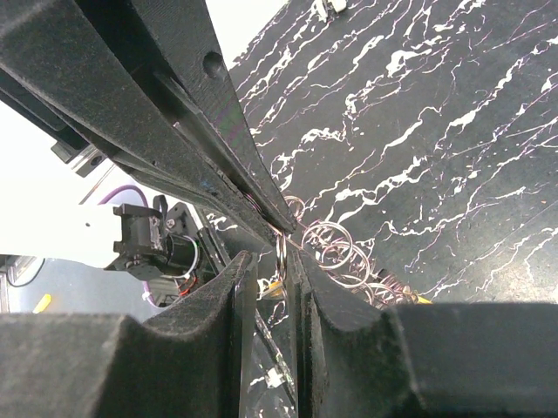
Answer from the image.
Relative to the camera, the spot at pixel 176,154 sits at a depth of 4.5 in.
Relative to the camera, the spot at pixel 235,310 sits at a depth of 3.7 in.
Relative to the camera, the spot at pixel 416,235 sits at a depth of 15.0 in.
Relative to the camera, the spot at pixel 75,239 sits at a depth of 14.4 in.
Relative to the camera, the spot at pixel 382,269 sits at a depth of 15.3 in.
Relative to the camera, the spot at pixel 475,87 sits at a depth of 15.4 in.
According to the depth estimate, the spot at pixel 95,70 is 3.4 in from the camera.
